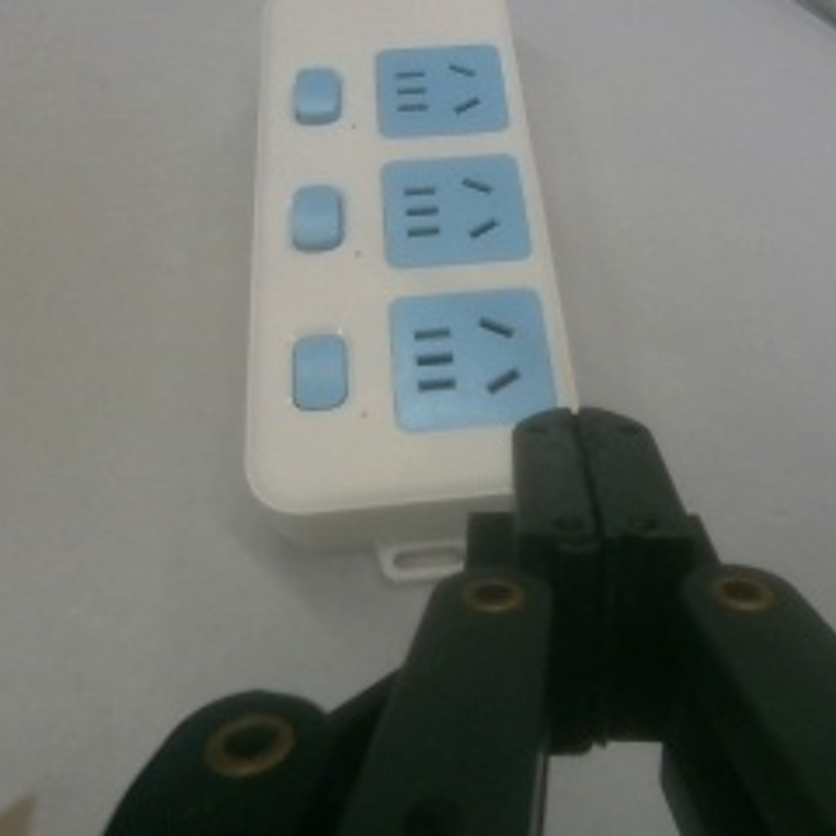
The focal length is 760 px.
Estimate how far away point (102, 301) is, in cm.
20.4
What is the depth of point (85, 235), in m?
0.214
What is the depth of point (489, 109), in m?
0.201
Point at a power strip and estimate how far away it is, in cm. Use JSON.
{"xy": [409, 325], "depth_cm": 17.0}
